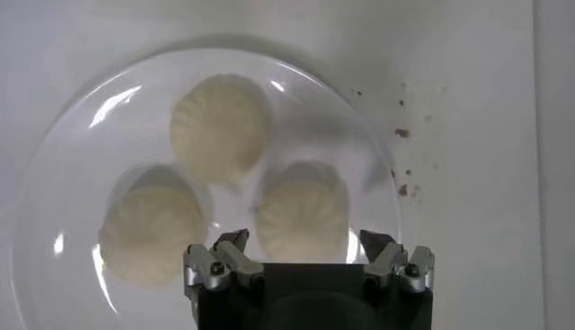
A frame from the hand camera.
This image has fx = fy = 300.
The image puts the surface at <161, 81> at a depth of 9.7 inches.
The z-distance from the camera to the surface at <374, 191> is 10.6 inches.
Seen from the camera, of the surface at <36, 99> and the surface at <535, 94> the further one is the surface at <535, 94>.
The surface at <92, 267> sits 9.9 inches from the camera.
